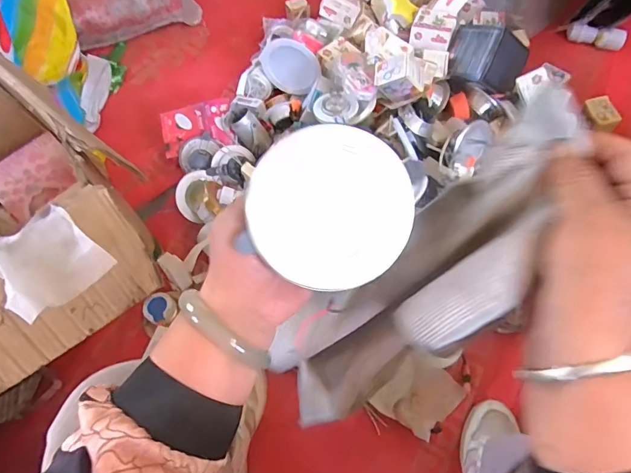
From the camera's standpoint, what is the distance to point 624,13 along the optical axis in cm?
104.1

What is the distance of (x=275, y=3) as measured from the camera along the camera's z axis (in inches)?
51.74

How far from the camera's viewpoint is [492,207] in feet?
0.878

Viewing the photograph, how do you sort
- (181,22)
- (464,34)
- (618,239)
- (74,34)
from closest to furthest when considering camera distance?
(618,239), (464,34), (74,34), (181,22)

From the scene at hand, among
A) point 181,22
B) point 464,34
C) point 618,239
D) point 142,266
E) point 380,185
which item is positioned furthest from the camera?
point 181,22

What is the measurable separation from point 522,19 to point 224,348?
1.198m

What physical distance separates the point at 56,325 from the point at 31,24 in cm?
85.0

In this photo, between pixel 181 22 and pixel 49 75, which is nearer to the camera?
pixel 49 75

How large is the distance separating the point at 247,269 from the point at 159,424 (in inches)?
4.07

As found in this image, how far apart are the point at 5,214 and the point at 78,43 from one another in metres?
0.547

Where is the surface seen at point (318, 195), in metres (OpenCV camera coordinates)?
(0.002, -0.024, 0.263)

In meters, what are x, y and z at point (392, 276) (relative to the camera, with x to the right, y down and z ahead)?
(0.054, 0.028, 0.309)

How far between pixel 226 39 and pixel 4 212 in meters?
0.751

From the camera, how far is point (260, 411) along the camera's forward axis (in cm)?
74.4

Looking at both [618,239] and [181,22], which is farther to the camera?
[181,22]

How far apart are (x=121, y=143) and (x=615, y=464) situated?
113.2 cm

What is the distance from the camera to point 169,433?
0.262 metres

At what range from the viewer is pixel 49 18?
102.9 centimetres

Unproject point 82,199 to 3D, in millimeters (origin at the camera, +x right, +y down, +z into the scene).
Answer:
(-292, -46, 547)

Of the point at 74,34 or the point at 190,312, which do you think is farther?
the point at 74,34

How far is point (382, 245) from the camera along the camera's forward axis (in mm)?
269

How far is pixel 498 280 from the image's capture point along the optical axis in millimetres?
247

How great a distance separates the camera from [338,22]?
1.016 m
